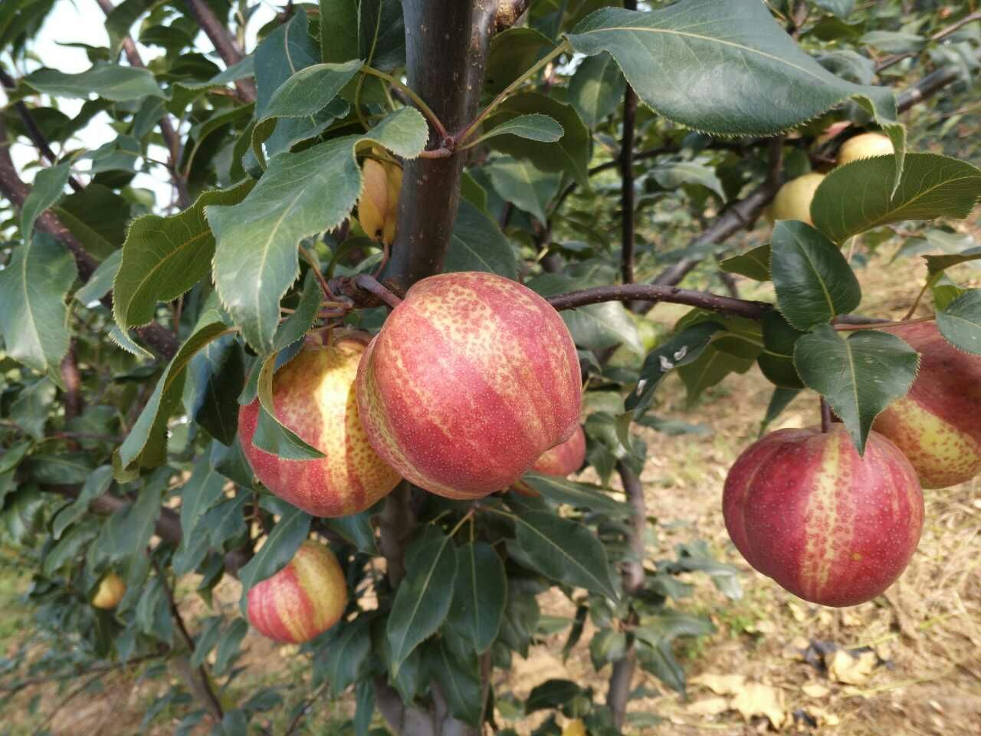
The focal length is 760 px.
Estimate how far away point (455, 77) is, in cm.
28.2
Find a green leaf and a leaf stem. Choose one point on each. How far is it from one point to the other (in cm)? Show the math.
Green leaf: pixel (293, 220), depth ≈ 23.6 cm
Leaf stem: pixel (511, 90), depth ≈ 29.3 cm
Gap across the image ≈ 9.2 cm
Depth gap = 29.3 - 23.6 = 5.7 cm
Total distance = √(gap across the image² + depth gap²) = √(9.2² + 5.7²) = 10.8 cm
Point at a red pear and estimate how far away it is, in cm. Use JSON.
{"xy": [469, 382], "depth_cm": 30.1}
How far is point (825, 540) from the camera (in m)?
0.346
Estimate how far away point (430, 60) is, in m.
0.277
